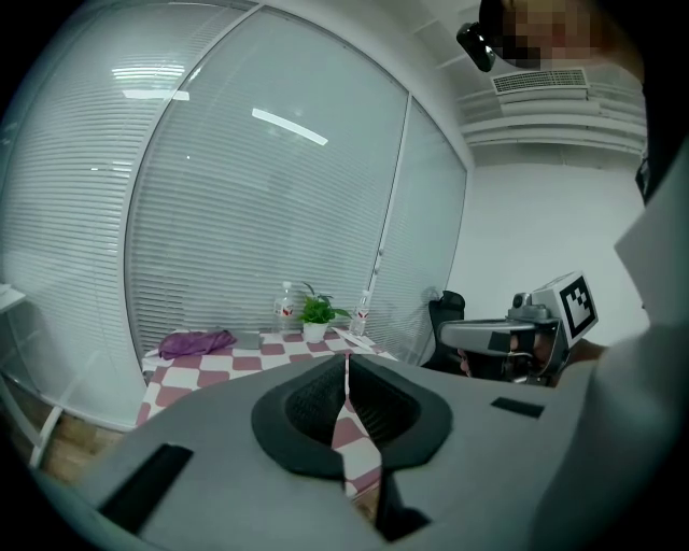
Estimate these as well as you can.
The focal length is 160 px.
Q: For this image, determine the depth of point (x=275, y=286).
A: about 64.3 centimetres
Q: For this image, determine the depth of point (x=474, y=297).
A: about 137.3 centimetres
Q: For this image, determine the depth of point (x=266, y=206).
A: about 55.3 centimetres
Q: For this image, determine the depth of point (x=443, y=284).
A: about 151.3 centimetres
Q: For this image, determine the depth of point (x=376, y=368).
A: about 8.3 centimetres
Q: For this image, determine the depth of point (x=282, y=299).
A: about 57.2 centimetres
